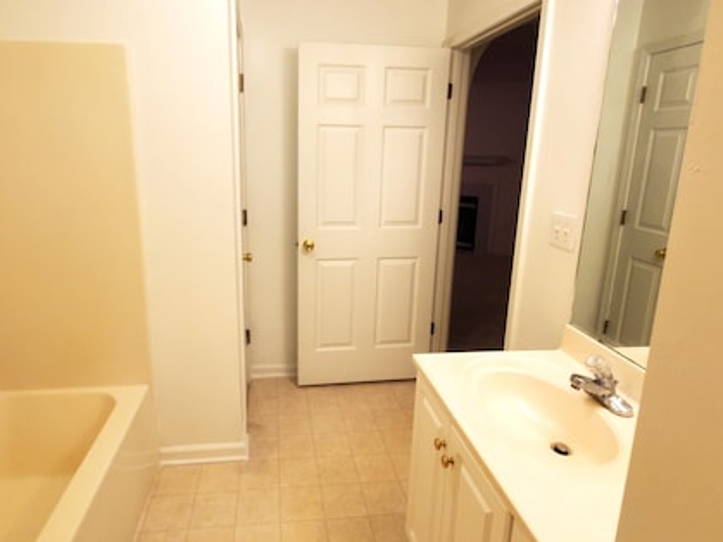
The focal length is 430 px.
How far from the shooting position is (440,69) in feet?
7.62

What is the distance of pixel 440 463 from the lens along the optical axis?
4.07 ft

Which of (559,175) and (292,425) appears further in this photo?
(292,425)

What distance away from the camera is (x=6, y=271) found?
1.55 m

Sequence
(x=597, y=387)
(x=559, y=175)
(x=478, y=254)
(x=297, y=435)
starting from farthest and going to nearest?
1. (x=478, y=254)
2. (x=297, y=435)
3. (x=559, y=175)
4. (x=597, y=387)

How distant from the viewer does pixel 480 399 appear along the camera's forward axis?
48.8 inches

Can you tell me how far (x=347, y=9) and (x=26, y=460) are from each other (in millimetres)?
2625

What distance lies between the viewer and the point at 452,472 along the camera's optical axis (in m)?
1.17

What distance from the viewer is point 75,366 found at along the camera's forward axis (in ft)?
5.52

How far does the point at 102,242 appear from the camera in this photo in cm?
161

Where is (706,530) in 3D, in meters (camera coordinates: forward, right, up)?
(0.44, 0.31, -0.23)

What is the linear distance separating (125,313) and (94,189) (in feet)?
1.70

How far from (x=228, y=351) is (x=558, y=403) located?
1278 mm

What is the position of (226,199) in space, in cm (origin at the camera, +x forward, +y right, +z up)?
(170, -57, 30)

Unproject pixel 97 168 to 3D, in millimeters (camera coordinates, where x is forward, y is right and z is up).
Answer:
(1536, -1031, 399)

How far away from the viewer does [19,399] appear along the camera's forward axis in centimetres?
163

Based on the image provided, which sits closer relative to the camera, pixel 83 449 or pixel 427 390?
pixel 427 390

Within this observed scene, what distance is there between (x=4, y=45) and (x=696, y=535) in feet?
6.94

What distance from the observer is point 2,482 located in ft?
5.13

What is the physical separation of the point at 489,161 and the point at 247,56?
12.0 feet

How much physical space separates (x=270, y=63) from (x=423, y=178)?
1.06 metres

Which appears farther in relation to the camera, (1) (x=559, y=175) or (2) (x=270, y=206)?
(2) (x=270, y=206)

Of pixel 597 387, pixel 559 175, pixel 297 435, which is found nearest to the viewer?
pixel 597 387
